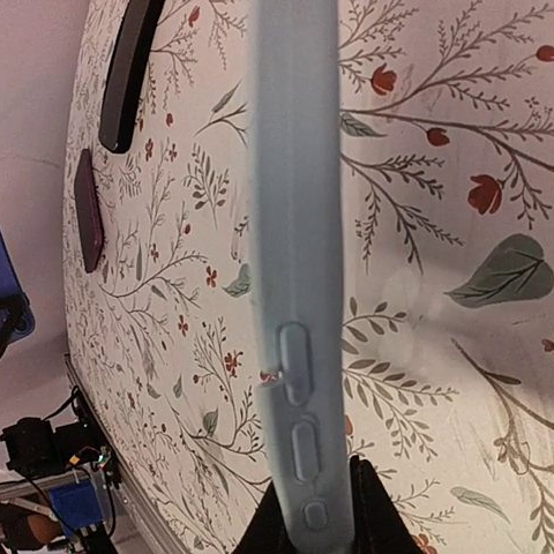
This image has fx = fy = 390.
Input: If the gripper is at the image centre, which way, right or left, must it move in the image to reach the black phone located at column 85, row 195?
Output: Left.
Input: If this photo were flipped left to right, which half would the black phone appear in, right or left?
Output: Right.
